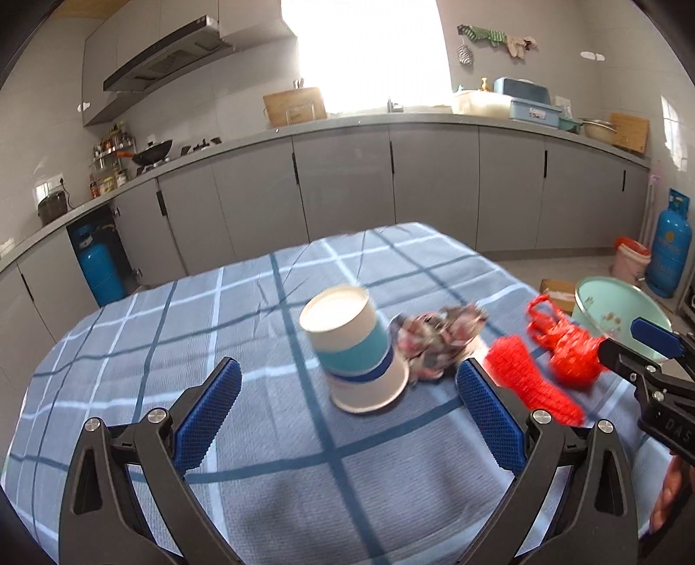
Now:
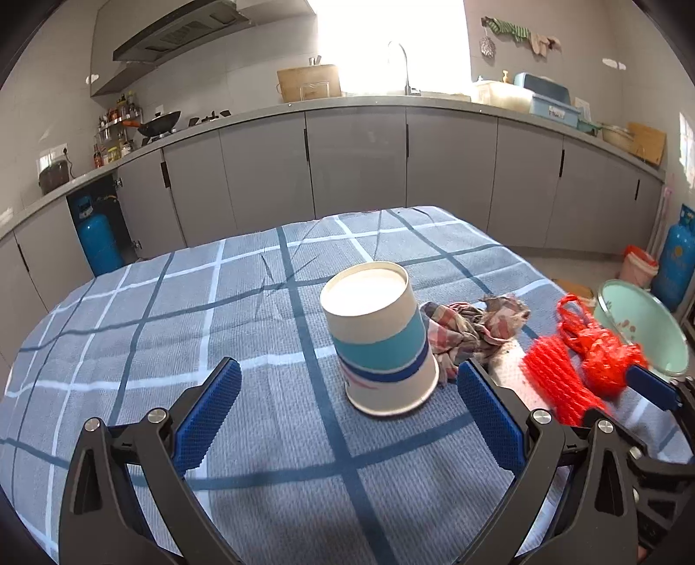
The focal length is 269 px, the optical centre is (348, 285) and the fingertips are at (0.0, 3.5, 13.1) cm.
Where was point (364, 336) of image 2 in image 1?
[335, 346]
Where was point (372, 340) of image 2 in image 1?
[342, 349]
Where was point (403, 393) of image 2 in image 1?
[376, 391]
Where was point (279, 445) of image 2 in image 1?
[276, 441]
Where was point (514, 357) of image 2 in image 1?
[480, 356]
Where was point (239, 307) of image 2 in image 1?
[239, 328]
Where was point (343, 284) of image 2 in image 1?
[317, 306]
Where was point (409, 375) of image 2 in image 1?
[378, 376]
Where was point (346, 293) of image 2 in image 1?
[319, 313]
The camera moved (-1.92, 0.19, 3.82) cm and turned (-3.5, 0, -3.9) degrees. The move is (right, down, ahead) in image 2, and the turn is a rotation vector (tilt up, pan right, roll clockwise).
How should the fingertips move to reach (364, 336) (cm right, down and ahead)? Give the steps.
Same point in image 1: (335, 346)
Lens distortion: small
With the camera's turn undone = (335, 346) rotated by (3.5, 0, 3.9) degrees = (332, 328)
Shift in x = 332 - 364 = -32 px
Pixels from centre = 332 - 348 = -16 px
Depth = (focal length * move right - pixels from centre * move ahead) / shift = (269 * (-1.92) - (-16) * 3.82) / (-32) = (-516.48 - (-61.12)) / (-32) = -455.36 / (-32) = 14.2 cm
Right of the camera = (x - centre x) * depth / focal length = (364 - 348) * 14.2 / 269 = 0.8 cm
Down from the camera = (y - centre y) * depth / focal length = (336 - 285) * 14.2 / 269 = 2.7 cm
From the fingertips = (right, down, depth) - fingertips = (0.8, 2.7, 14.2) - (0.0, 3.5, 13.1) = (0.8, -0.8, 1.1) cm
Would the fingertips close on that exact spot? maybe
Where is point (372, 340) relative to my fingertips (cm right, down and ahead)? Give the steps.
Same point in image 1: (342, 349)
Lens distortion: small
With the camera's turn undone = (342, 349) rotated by (3.5, 0, 3.9) degrees = (338, 331)
Shift in x = 338 - 372 = -34 px
Pixels from centre = 338 - 348 = -10 px
Depth = (focal length * move right - pixels from centre * move ahead) / shift = (269 * (-1.92) - (-10) * 3.82) / (-34) = (-516.48 - (-38.2)) / (-34) = -478.28 / (-34) = 14.1 cm
Right of the camera = (x - centre x) * depth / focal length = (372 - 348) * 14.1 / 269 = 1.3 cm
Down from the camera = (y - centre y) * depth / focal length = (340 - 285) * 14.1 / 269 = 2.9 cm
From the fingertips = (right, down, depth) - fingertips = (1.3, 2.9, 14.1) - (0.0, 3.5, 13.1) = (1.3, -0.6, 1.0) cm
Would the fingertips close on that exact spot? maybe
